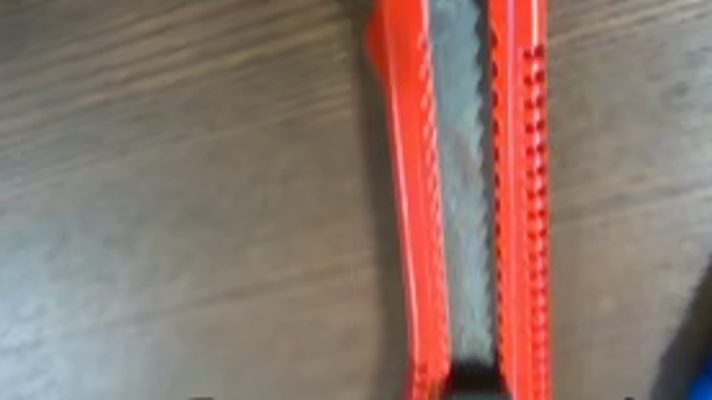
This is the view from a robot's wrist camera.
what depth is the surface at 187,29 at About 13.4 cm from the camera.
What's the distance between the surface at 310,233 and the surface at 130,251? ~3.4 cm
is the camera less than 33 cm away from the surface at 181,47
Reply YES or NO. YES
How big is the depth gap between the surface at 1,385 and the surface at 442,179? Roughly 4.5 cm farther from the camera.
Is the surface at 310,233 more distant from the camera than 38 cm? Reply YES or NO. NO
Is the surface at 130,251 nearer than 9.4 cm to the camera or not? Reply YES or NO. NO
